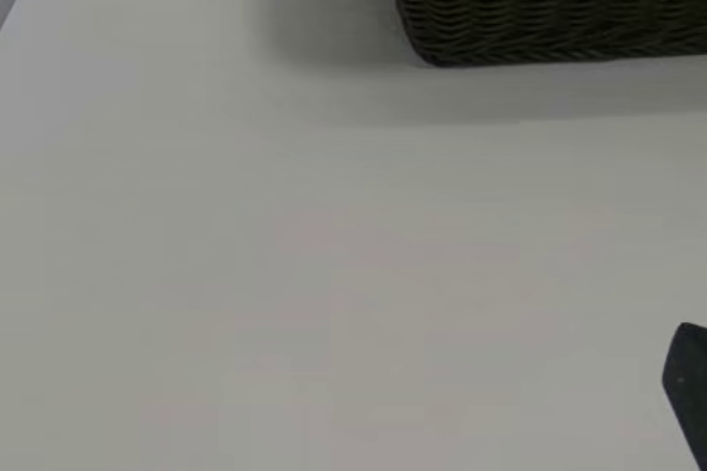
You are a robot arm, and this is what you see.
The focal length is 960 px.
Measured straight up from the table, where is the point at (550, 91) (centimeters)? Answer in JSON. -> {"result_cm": 0.0}
